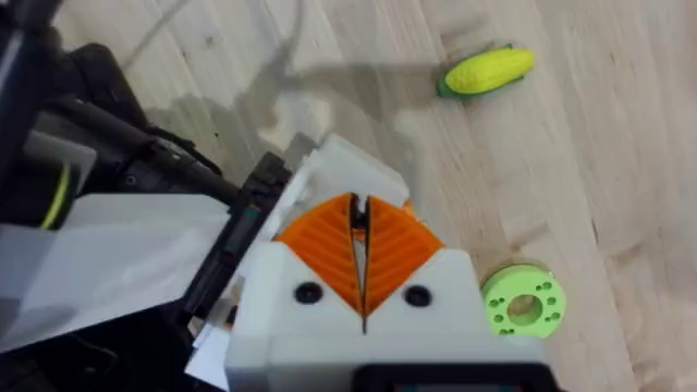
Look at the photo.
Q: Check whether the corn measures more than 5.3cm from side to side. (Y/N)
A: N.
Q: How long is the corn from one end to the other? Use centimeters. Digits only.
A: 9.1
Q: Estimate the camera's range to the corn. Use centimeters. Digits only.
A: 35.2
